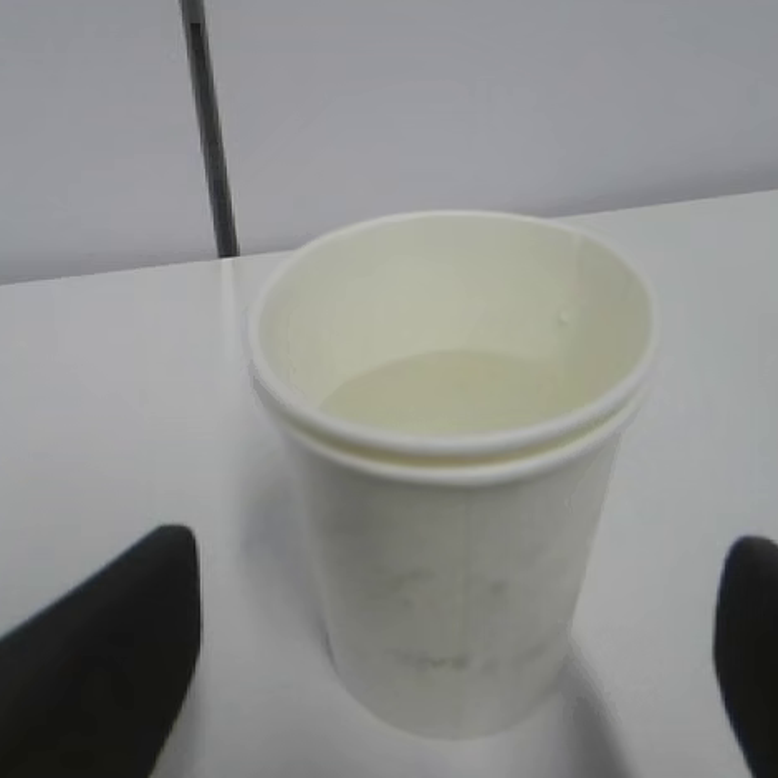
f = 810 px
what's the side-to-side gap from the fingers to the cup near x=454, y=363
0.2 cm left
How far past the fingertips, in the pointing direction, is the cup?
7.1 cm
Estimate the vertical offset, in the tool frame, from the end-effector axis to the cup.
0.5 cm up
